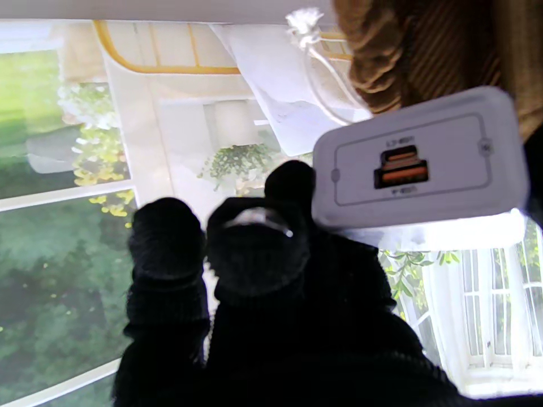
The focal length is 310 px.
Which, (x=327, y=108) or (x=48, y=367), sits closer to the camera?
(x=48, y=367)

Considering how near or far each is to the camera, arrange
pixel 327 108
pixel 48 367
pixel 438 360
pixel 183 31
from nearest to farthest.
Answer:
pixel 48 367 < pixel 183 31 < pixel 327 108 < pixel 438 360

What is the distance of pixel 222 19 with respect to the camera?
0.444m

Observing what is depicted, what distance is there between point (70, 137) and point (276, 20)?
1.094ft

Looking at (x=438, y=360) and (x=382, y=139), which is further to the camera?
(x=438, y=360)

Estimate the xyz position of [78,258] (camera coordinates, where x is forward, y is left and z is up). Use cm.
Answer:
(38.3, 23.0, -6.5)

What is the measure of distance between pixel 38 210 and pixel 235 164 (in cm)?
24.8

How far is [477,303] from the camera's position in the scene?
74.7cm

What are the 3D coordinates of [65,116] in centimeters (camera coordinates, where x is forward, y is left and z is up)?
(38.6, 24.8, 10.5)

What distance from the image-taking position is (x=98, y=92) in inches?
15.85

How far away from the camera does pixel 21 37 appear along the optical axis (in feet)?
1.245

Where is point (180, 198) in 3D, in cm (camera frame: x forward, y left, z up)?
(44.3, 12.6, 0.8)

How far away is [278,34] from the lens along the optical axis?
0.509 meters

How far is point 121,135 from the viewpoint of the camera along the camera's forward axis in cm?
40.8

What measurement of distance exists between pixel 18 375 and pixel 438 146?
0.468 m

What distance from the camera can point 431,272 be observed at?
0.703m

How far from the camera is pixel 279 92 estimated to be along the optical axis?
507 millimetres

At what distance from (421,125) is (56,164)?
0.420m

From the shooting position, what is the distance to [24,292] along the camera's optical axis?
1.175 feet

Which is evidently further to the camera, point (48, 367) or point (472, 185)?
point (48, 367)

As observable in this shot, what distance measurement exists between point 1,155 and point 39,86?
0.091m

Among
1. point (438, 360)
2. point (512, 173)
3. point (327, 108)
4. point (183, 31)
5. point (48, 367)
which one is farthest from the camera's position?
point (438, 360)

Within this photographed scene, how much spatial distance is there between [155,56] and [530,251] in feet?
3.326
